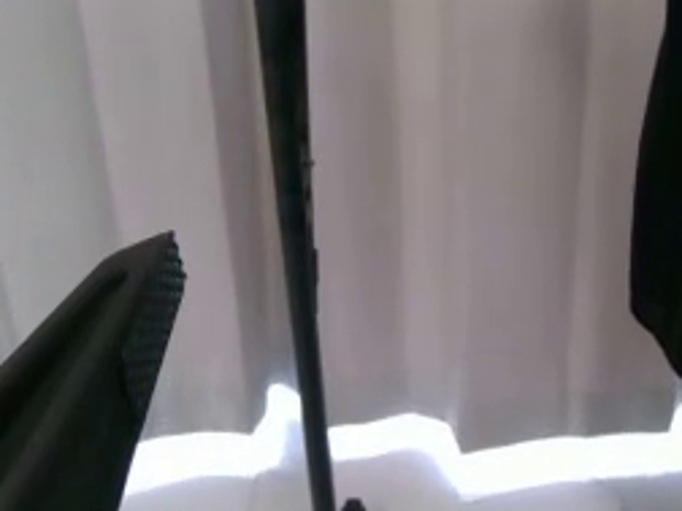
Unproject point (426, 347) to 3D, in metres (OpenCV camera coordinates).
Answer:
(0.130, 0.134, 1.272)

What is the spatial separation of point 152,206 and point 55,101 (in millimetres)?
171

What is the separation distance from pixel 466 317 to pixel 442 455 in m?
0.198

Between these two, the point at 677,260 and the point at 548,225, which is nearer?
the point at 677,260

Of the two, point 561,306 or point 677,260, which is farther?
point 561,306

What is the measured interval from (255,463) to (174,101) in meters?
0.498

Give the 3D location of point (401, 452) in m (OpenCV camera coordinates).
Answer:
(0.091, 0.279, 1.228)

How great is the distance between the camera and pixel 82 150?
3.759 feet

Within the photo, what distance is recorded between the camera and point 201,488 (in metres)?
1.195

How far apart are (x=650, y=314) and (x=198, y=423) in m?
0.709

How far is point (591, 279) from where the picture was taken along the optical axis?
115.5cm

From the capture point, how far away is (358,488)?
1.181 meters

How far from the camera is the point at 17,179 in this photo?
1.179 m

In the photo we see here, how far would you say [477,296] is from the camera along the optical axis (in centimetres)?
118.5

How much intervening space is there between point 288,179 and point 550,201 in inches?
22.35

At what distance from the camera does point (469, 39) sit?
101.9 centimetres

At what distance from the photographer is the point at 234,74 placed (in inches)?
43.01

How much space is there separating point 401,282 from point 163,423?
39.2 cm

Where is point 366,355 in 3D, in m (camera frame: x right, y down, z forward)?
(0.044, 0.149, 1.305)

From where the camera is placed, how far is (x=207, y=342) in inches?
49.06

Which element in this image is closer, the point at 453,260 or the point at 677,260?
the point at 677,260
